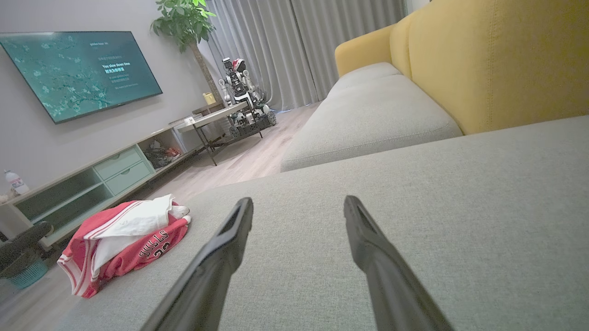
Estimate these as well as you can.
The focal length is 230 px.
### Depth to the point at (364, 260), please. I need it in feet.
0.3 ft.

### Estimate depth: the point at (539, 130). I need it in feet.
1.2 ft.

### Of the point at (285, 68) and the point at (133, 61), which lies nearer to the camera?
The point at (133, 61).

